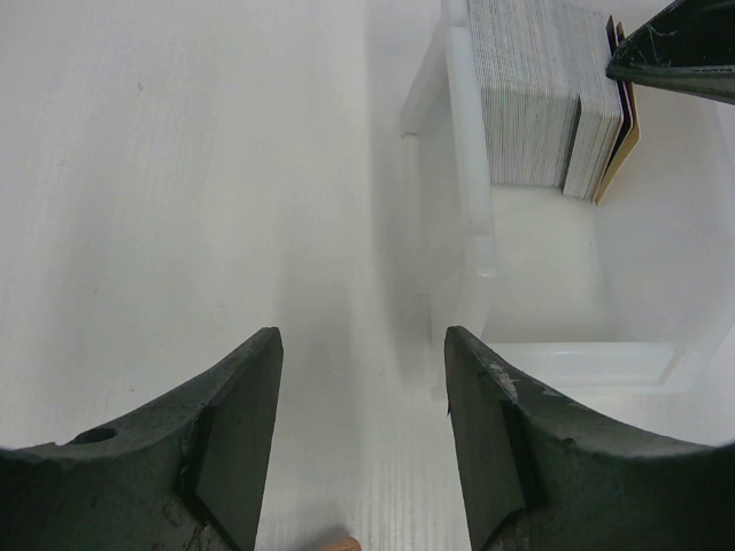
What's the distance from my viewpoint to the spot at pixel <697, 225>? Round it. It's about 21 cm away.
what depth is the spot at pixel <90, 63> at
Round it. About 25 cm from the camera.
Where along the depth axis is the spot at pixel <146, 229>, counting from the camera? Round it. The spot at pixel <146, 229> sits about 23 cm away.
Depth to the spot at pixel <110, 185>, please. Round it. Somewhere near 23 cm.
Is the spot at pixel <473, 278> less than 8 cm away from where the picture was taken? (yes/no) No
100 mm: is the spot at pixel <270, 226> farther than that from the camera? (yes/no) Yes
